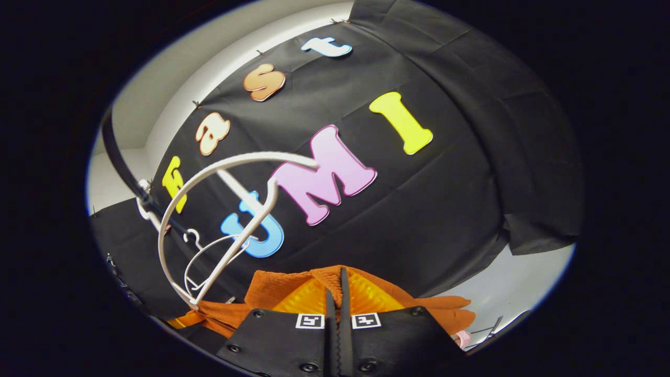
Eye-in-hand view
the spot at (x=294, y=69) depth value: 57 centimetres
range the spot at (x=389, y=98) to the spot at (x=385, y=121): 12 centimetres
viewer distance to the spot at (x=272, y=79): 58 centimetres
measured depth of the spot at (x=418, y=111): 54 centimetres
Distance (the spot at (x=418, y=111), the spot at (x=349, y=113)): 28 centimetres
